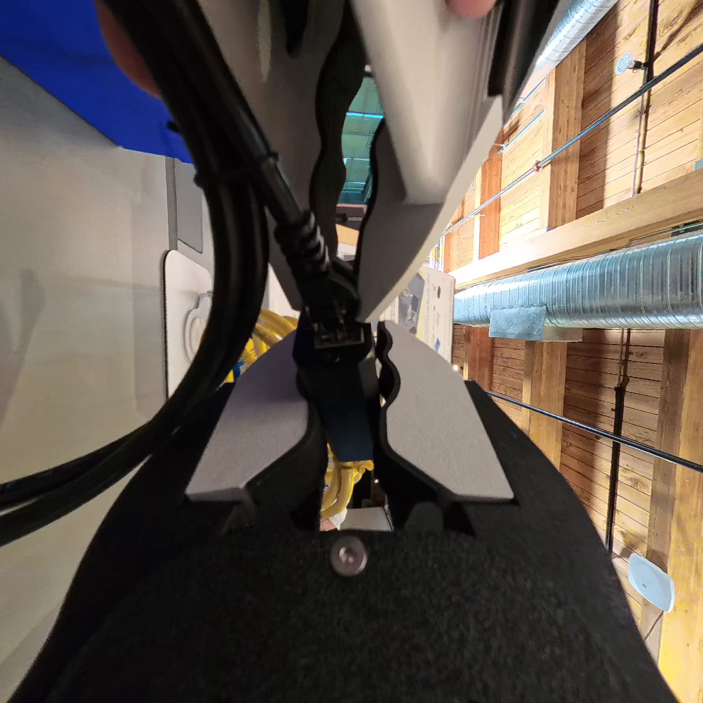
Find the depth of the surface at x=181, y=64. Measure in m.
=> 0.043
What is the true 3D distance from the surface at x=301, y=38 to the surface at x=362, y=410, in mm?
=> 98
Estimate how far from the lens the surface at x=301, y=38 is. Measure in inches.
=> 2.9
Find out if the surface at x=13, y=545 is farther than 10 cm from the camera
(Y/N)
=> Y
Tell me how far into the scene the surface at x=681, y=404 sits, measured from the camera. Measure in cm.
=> 177.6
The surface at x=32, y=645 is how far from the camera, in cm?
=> 19.3
